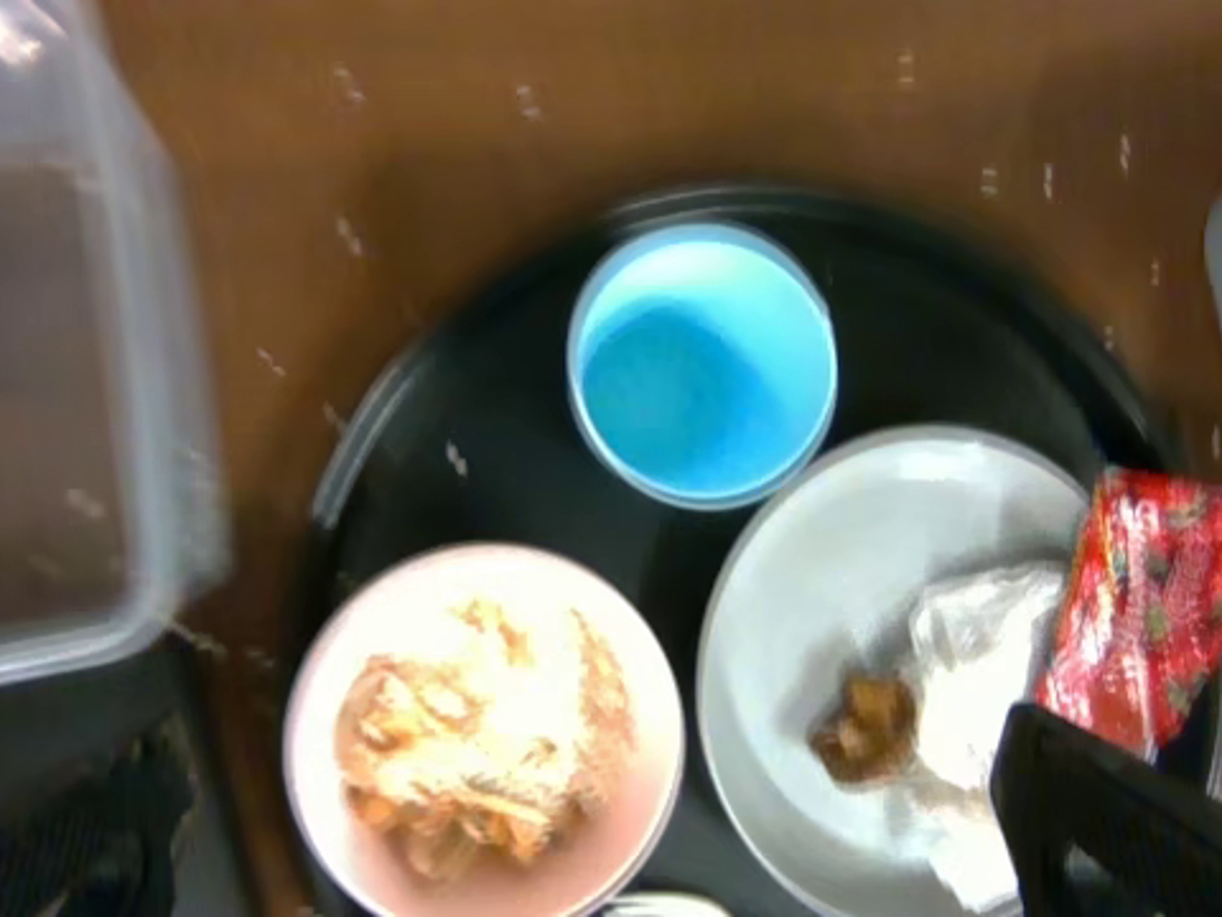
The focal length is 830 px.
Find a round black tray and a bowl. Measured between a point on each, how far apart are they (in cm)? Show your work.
Round black tray: at (464, 467), depth ~ 30.8 cm
Bowl: at (579, 874), depth ~ 26.9 cm
Gap across the image ~ 14.0 cm
Depth gap = 30.8 - 26.9 = 3.9 cm
Total distance = sqrt(gap across the image**2 + depth gap**2) = sqrt(14.0**2 + 3.9**2) = 14.5 cm
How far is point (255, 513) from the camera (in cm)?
30.0
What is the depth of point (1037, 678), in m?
0.319
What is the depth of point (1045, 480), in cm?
32.6
